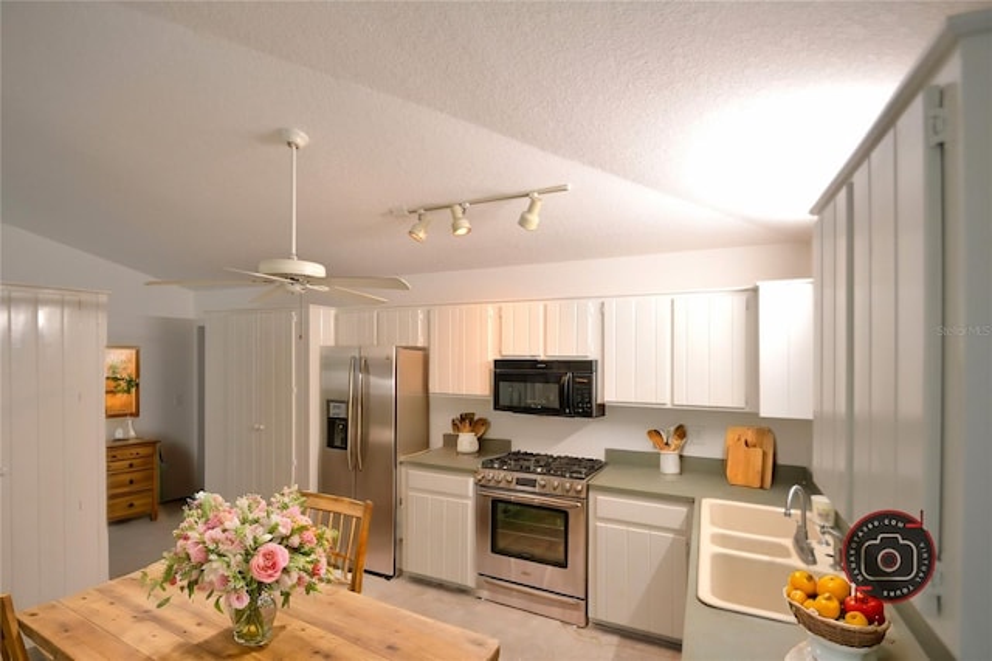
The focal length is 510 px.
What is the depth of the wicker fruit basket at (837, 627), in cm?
116.6
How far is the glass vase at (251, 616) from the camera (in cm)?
157.4
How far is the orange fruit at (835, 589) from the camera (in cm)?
124.9
